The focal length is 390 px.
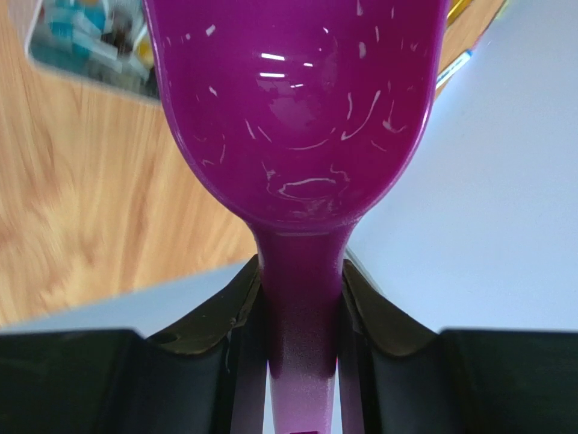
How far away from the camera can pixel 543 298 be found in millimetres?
571

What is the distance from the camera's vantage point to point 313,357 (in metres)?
0.113

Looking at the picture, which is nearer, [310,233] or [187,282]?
[310,233]

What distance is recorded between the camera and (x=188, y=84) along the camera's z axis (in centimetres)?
9.0

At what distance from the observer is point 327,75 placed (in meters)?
0.089

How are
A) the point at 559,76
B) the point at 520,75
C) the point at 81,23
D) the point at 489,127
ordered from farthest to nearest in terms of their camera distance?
the point at 489,127, the point at 520,75, the point at 559,76, the point at 81,23

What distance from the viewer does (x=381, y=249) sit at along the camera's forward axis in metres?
0.794

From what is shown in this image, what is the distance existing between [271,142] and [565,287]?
0.623 m

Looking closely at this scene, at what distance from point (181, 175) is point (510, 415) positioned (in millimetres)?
450

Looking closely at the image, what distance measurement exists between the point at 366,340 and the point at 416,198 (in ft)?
2.201

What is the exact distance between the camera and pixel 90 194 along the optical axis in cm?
40.6

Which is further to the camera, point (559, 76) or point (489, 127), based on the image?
point (489, 127)

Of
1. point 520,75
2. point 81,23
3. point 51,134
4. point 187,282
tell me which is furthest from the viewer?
point 187,282

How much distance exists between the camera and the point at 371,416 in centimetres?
6.2

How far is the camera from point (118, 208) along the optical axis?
44.1cm

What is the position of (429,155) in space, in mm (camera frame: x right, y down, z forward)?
(249, -109, 673)

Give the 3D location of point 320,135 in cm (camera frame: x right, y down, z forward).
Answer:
(0.8, -2.0, 9.3)

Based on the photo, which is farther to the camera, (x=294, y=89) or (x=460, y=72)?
(x=460, y=72)

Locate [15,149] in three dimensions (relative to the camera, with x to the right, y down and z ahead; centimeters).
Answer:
(-22.7, -5.6, 32.9)

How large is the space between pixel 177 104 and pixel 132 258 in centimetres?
47.6

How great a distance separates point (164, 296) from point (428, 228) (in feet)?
1.577

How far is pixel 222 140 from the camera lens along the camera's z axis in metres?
0.093

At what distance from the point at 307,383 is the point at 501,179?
58.6 cm
